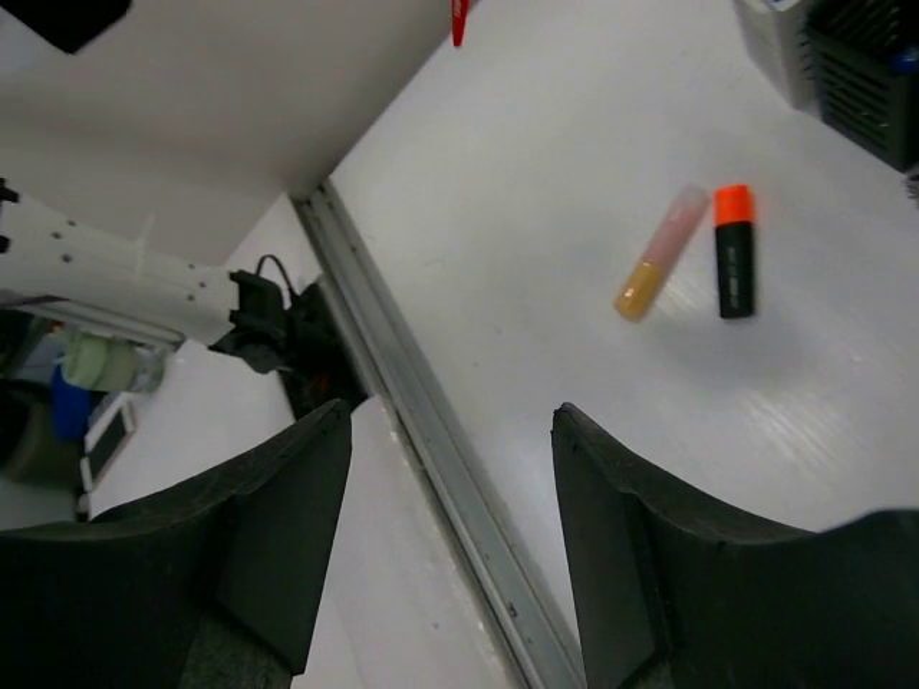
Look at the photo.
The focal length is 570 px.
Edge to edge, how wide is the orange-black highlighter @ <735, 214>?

26 millimetres.

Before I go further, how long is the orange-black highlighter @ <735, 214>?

105 millimetres.

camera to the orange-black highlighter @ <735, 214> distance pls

427 millimetres.

